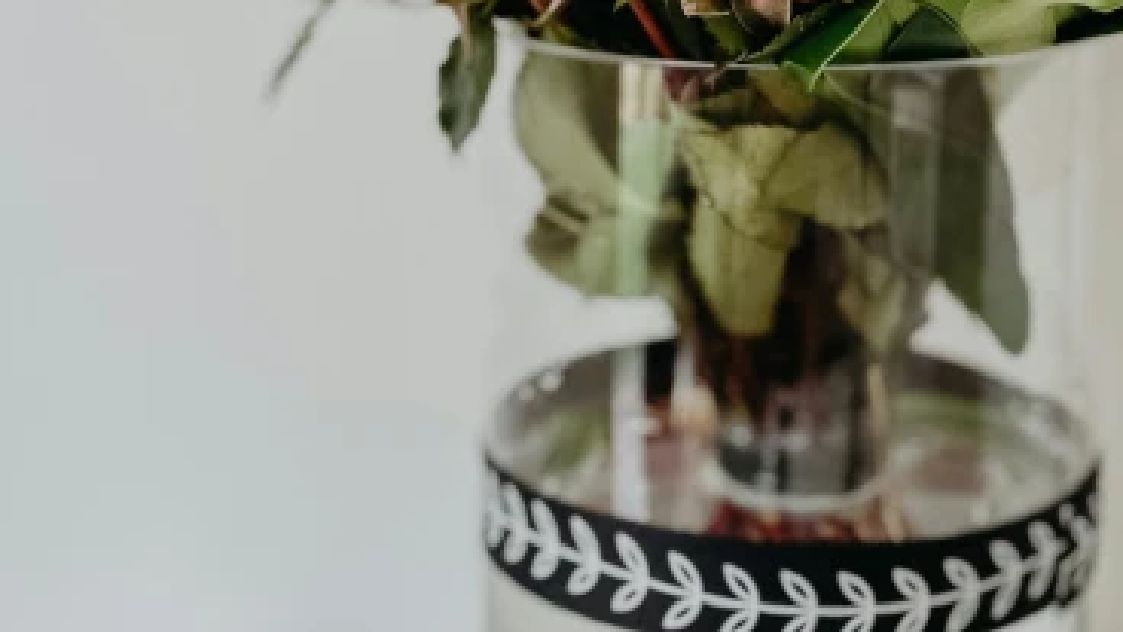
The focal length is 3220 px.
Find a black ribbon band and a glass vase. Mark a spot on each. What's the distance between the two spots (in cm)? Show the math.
Black ribbon band: pixel (791, 575), depth ≈ 72.2 cm
Glass vase: pixel (788, 602), depth ≈ 72.2 cm
Difference across the image ≈ 0.6 cm
Depth difference = 72.2 − 72.2 = 0.0 cm
Straight-line distance = √(difference across the image² + depth difference²) = √(0.6² + 0.0²) = 0.6 cm
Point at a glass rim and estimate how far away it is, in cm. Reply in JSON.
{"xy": [782, 65], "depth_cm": 67.0}
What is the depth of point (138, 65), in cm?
92.7
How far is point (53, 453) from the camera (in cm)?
95.2
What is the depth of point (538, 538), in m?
0.75
